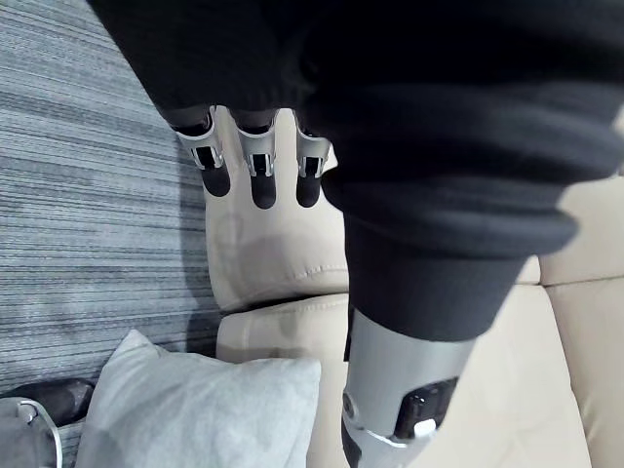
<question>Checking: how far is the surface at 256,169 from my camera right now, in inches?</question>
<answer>7.0</answer>
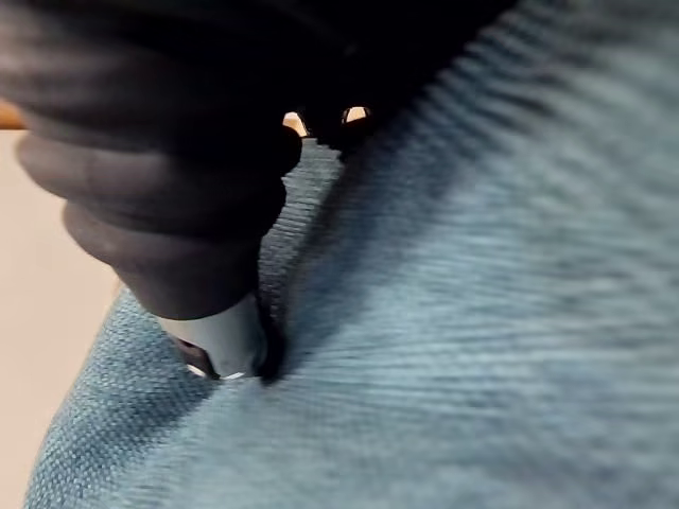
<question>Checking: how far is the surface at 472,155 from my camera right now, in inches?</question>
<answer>1.9</answer>
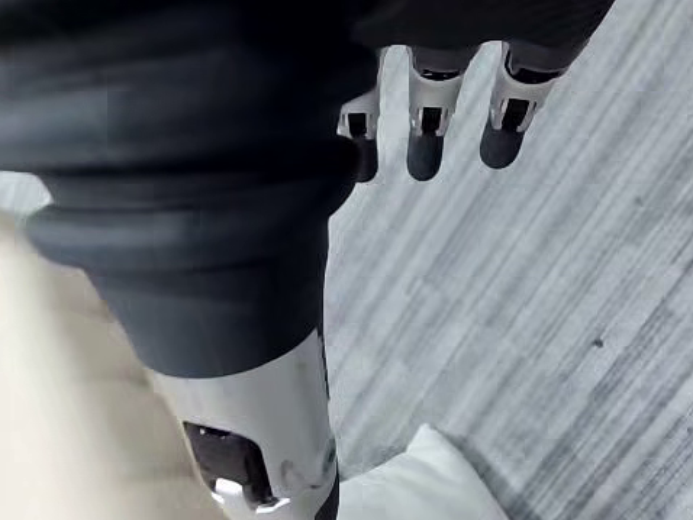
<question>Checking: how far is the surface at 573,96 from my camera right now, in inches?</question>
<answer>23.7</answer>
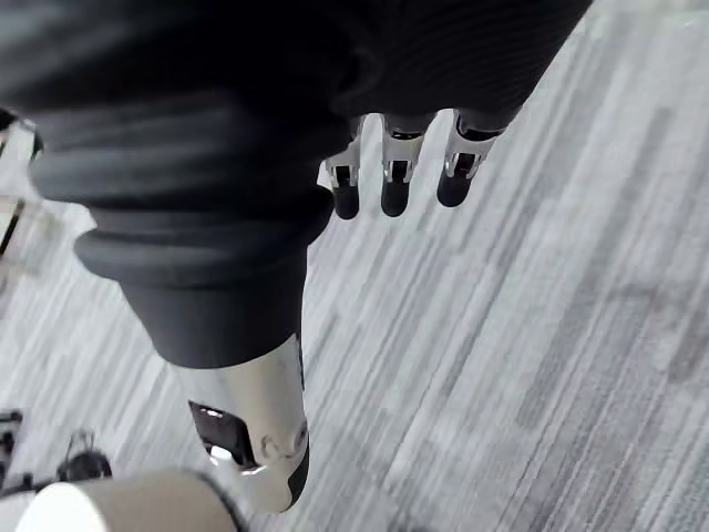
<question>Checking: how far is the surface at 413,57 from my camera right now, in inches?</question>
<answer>2.4</answer>
